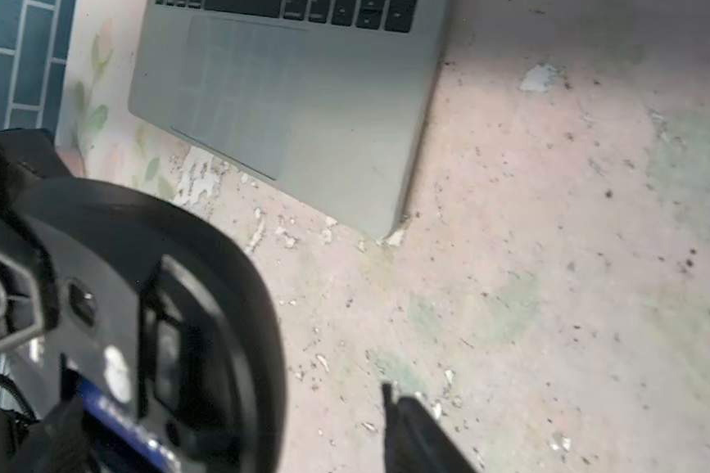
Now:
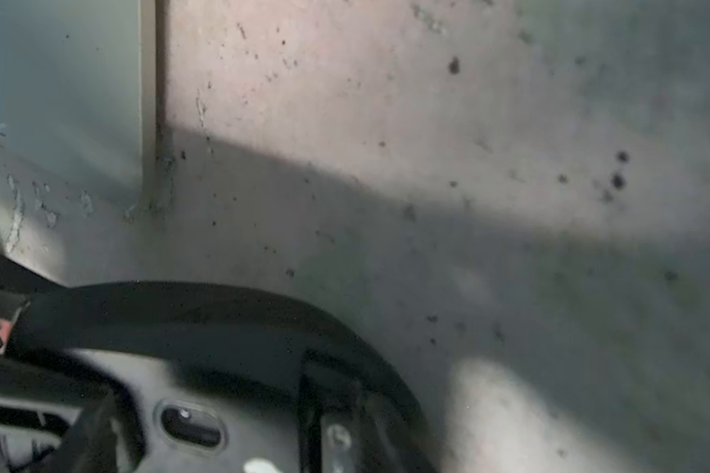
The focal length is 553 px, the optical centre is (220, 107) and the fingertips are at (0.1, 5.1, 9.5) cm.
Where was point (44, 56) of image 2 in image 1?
[327, 137]
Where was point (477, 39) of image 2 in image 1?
[623, 183]
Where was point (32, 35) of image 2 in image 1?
[319, 123]
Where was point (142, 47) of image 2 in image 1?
[409, 146]
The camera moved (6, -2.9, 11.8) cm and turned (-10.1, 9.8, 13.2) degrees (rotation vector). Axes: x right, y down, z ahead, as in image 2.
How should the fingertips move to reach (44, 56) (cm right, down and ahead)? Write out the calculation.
Match in image 1: (327, 137)
Lens distortion: small
Without the rotation = (327, 137) rotated by (10.1, -9.8, -13.2) degrees = (225, 26)
Parallax in x = 225 - 44 = 181 px
Pixels from centre = 225 - 220 = 5 px
Depth = (focal length · move right - pixels from centre · move ahead) / parallax = (553 · 6 - 5 · 11.8) / 181 = (3318 - 59) / 181 = 3259 / 181 = 18.0 cm
Right of the camera = (x - centre x) · depth / focal length = (44 - 220) · 18.0 / 553 = -5.7 cm
Down from the camera = (y - centre y) · depth / focal length = (56 - 107) · 18.0 / 553 = -1.7 cm
From the fingertips = (right, down, depth) - fingertips = (-5.7, -1.7, 18.0) - (0.1, 5.1, 9.5) = (-5.8, -6.8, 8.5) cm
Would closing now pinch that exact spot? no
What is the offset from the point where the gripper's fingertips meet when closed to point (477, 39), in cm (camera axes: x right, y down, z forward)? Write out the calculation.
Match in image 1: (623, 183)
Lens distortion: small, but non-square pixels can throw off triangulation
Estimated depth ≈ 9.5 cm
Right of the camera = (x - centre x) · depth / focal length = (477 - 220) · 9.5 / 553 = 4.4 cm
Down from the camera = (y - centre y) · depth / focal length = (39 - 107) · 9.5 / 553 = -1.2 cm
From the fingertips = (right, down, depth) - fingertips = (4.4, -1.2, 9.5) - (0.1, 5.1, 9.5) = (4.3, -6.3, 0.0) cm
Would closing now pinch that exact spot? no
